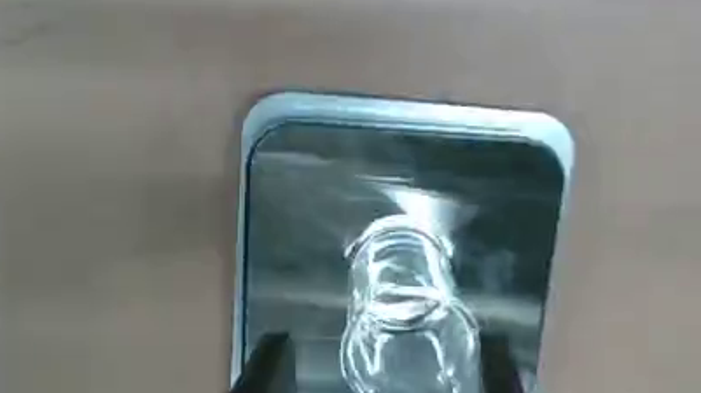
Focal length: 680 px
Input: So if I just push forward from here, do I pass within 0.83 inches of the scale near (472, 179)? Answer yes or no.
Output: no
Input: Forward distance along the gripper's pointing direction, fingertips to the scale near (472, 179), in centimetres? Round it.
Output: Around 14 centimetres to go.
